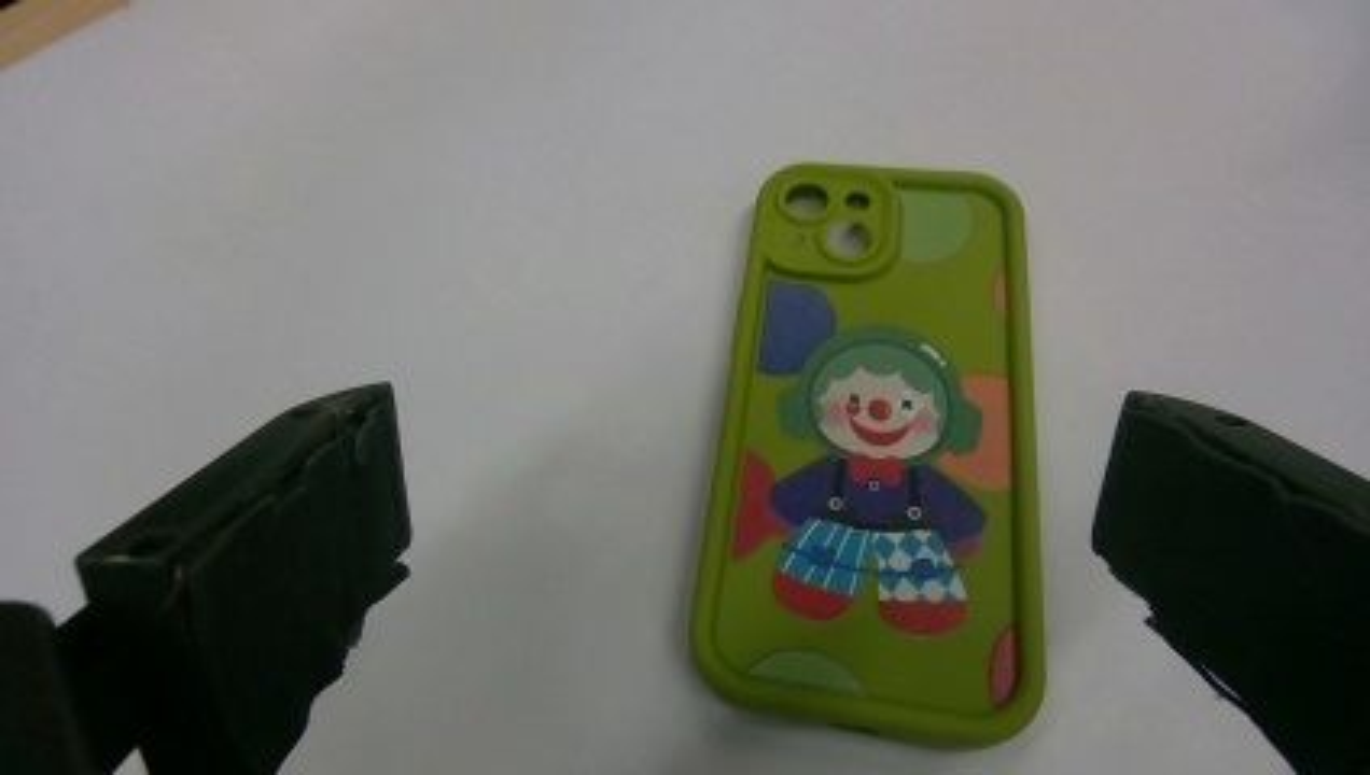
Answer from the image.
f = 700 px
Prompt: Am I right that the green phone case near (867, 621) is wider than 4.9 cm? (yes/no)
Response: Yes

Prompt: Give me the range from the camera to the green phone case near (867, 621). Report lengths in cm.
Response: 15.4 cm

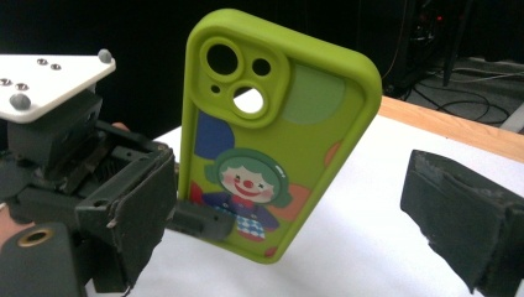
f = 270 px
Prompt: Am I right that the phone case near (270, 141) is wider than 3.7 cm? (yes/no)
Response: Yes

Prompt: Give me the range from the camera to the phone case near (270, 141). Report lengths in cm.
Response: 11.8 cm

